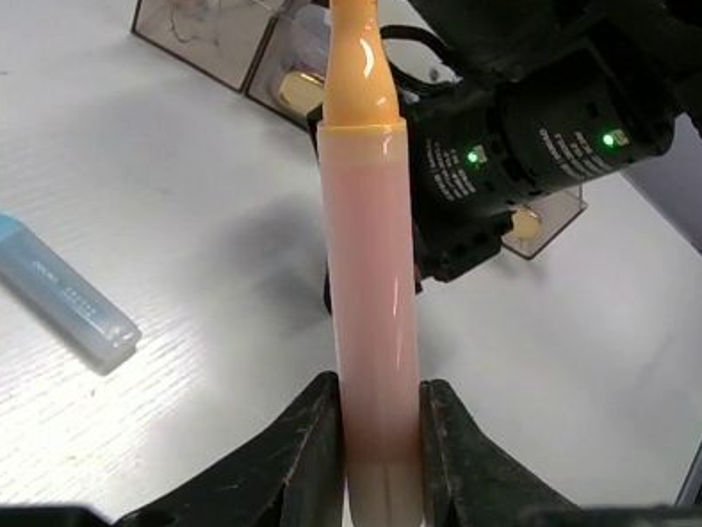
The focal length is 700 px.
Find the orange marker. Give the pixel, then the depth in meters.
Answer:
[373, 269], 0.117 meters

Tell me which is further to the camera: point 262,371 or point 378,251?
point 262,371

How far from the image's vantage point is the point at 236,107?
1.549ft

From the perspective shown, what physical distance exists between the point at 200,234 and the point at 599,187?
40.2 centimetres

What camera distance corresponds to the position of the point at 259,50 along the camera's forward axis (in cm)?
45.9

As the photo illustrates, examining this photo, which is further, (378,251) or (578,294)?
(578,294)

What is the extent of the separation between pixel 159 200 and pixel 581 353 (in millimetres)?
299

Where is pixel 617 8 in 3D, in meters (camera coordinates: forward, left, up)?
(0.231, -0.089, 0.085)

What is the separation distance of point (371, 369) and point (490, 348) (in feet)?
1.101

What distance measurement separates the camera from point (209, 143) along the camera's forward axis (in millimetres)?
440

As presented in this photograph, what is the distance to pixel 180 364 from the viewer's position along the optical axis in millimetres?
340

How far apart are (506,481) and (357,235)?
4.8 cm

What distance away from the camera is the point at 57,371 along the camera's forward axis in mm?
311

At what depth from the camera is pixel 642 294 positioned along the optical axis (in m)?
0.563

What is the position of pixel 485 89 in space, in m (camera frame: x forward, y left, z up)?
(0.291, -0.056, 0.072)

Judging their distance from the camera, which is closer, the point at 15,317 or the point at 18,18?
the point at 15,317

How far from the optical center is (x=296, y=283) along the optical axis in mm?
403

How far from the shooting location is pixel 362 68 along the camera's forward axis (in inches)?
4.47
